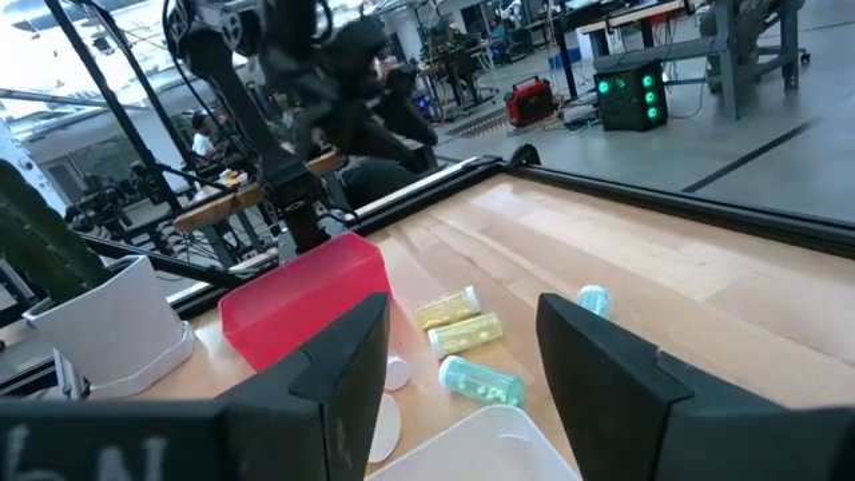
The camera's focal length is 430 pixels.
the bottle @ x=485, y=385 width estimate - 2.3 cm
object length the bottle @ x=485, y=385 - 6.7 cm
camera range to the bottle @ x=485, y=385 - 30.5 cm
